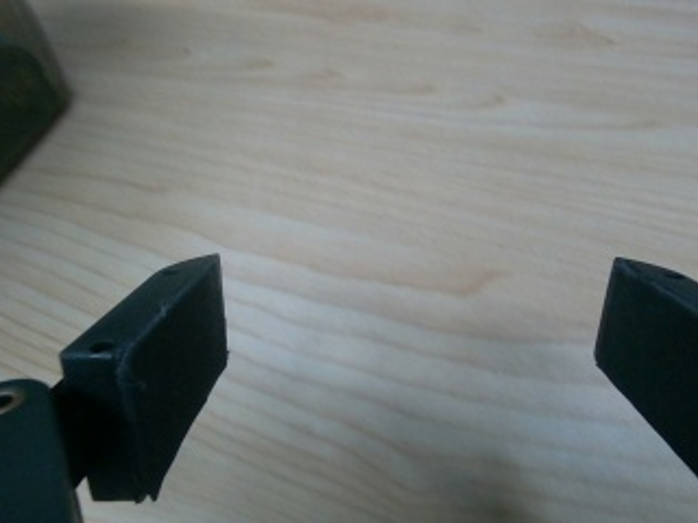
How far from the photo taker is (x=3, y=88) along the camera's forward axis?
201mm

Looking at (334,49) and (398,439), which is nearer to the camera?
(398,439)

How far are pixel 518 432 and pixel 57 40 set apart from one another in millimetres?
314

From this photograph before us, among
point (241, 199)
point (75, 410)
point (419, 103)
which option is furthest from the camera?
point (419, 103)

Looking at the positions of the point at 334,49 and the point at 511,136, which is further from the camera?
the point at 334,49

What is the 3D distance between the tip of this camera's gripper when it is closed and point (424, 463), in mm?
50

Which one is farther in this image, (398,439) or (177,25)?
(177,25)

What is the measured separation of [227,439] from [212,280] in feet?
0.211

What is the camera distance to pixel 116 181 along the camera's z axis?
0.657 ft

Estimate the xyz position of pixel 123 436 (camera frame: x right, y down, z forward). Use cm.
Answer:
(-3.1, 2.4, 6.6)

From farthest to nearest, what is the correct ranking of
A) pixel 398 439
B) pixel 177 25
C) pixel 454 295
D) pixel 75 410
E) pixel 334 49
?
pixel 177 25, pixel 334 49, pixel 454 295, pixel 398 439, pixel 75 410

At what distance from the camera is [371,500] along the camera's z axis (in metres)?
0.122

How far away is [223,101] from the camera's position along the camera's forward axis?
0.749 ft

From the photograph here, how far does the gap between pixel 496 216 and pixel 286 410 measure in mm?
100

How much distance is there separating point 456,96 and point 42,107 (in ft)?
0.625

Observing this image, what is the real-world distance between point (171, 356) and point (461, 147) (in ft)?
0.511

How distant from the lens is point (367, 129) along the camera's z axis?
0.208 metres

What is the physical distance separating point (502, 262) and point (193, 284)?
11.1cm

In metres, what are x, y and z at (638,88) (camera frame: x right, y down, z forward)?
(0.132, -0.079, 0.211)

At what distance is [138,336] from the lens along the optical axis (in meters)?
0.067

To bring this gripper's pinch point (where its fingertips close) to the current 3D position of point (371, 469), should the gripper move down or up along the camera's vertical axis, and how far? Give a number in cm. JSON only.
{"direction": "down", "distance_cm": 4.9}

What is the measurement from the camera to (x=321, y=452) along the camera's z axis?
0.426 ft

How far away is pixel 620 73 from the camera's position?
0.719ft

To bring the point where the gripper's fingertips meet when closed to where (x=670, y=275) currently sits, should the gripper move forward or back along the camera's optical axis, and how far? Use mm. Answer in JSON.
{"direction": "back", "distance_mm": 27}

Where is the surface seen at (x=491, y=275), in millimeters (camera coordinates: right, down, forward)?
(48, 5, 158)

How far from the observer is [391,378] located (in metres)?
0.140

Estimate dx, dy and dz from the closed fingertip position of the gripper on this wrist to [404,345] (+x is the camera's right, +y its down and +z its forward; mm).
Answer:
(5, 20, 34)
